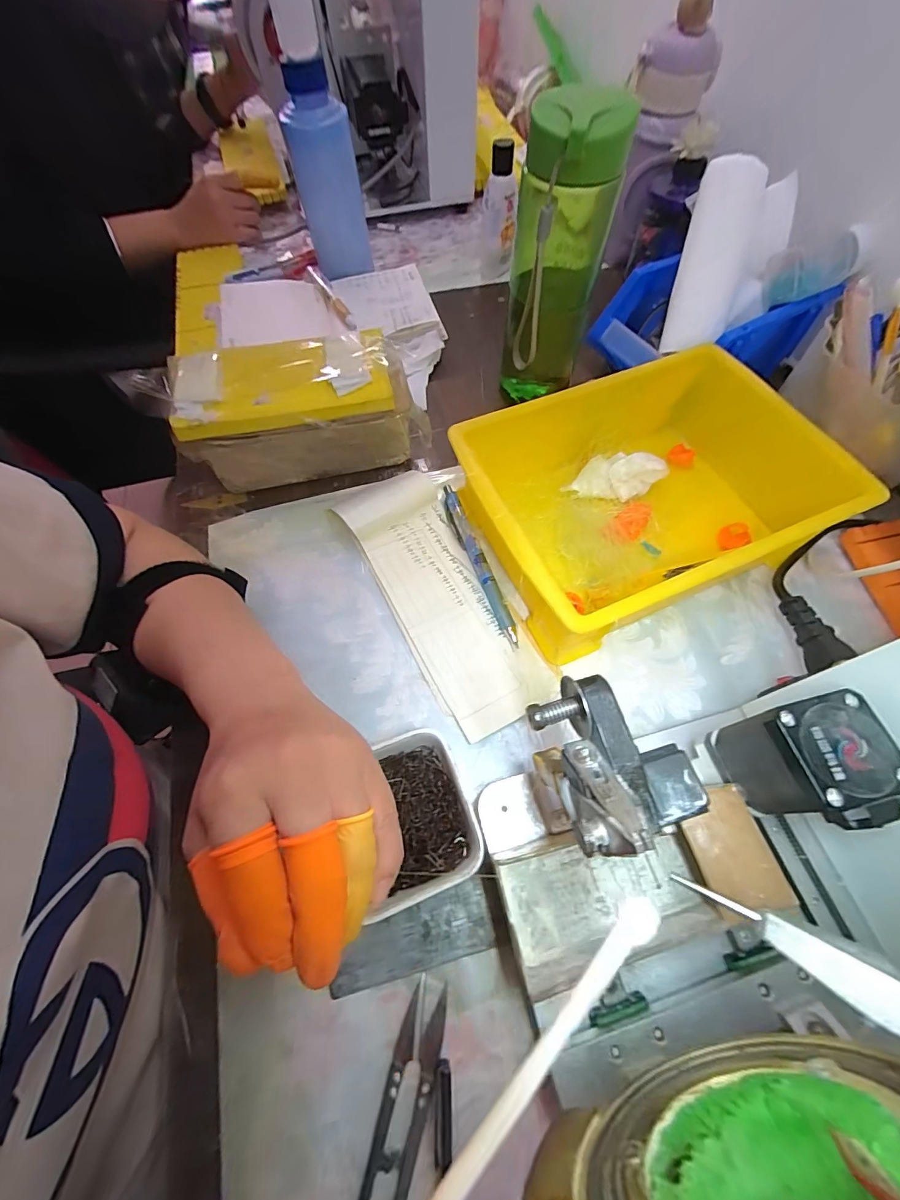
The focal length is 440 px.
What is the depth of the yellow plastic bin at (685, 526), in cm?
32.5
